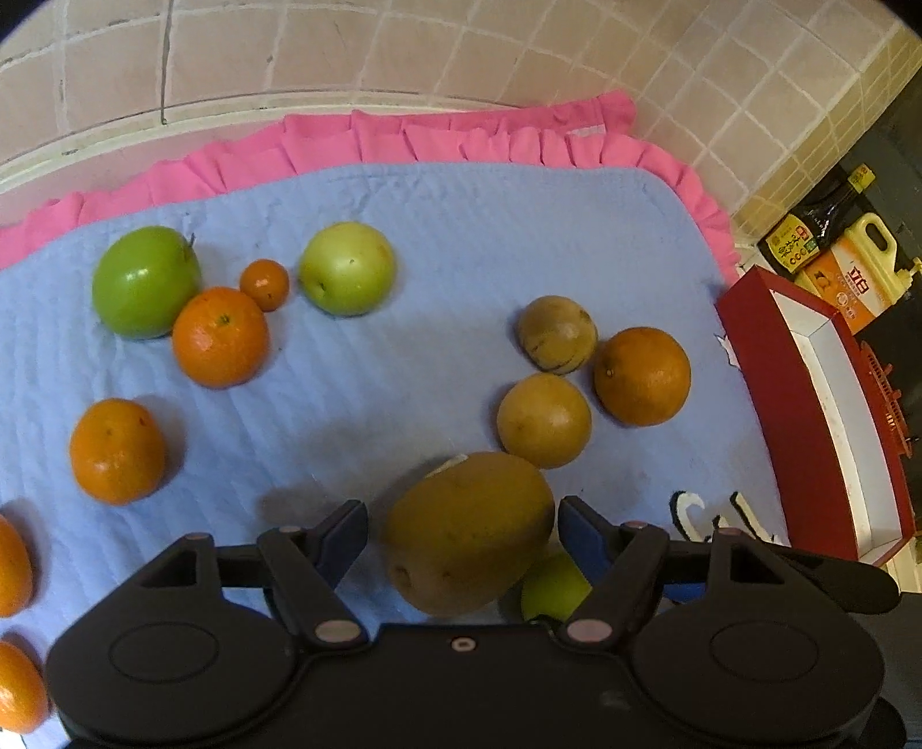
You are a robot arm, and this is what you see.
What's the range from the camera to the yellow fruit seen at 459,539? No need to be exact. 13 cm
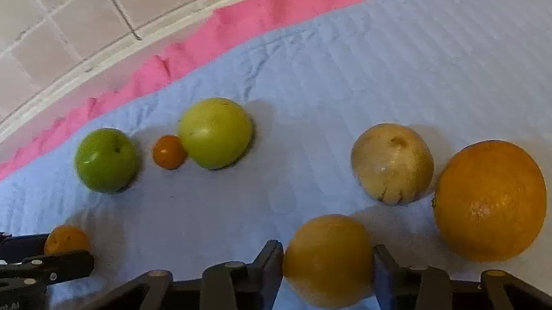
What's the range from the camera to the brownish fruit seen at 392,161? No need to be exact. 17 cm
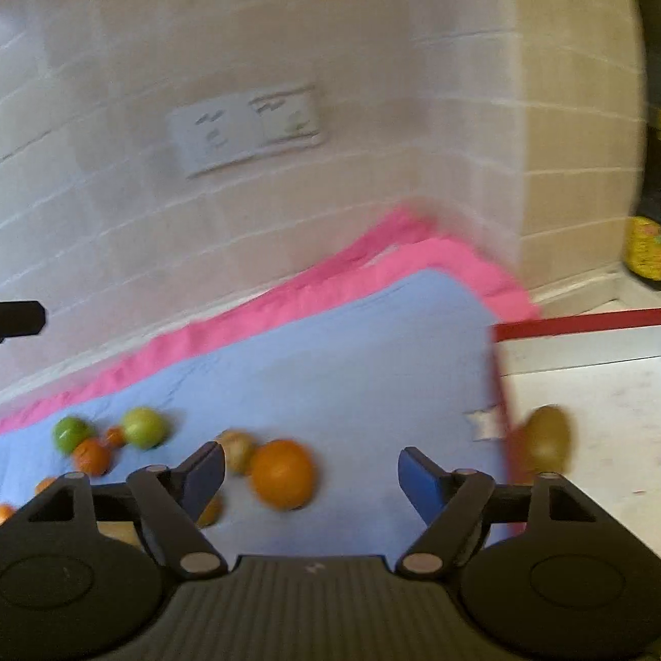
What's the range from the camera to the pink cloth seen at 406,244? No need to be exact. 50 cm
